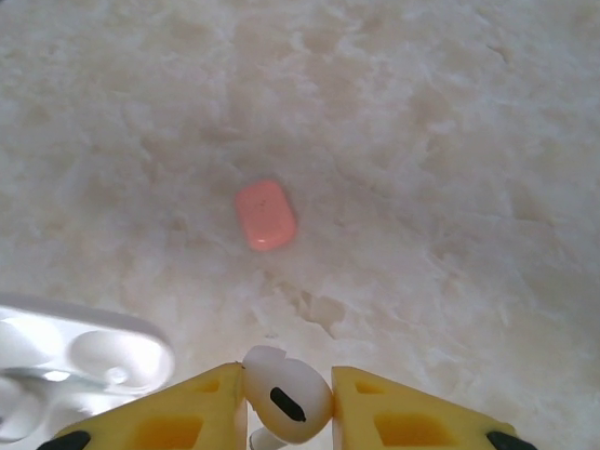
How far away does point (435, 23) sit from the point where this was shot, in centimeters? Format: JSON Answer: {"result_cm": 44.0}
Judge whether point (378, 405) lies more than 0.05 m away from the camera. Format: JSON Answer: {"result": true}
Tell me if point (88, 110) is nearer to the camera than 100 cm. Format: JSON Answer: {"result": true}
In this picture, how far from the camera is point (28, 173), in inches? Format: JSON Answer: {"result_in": 16.0}
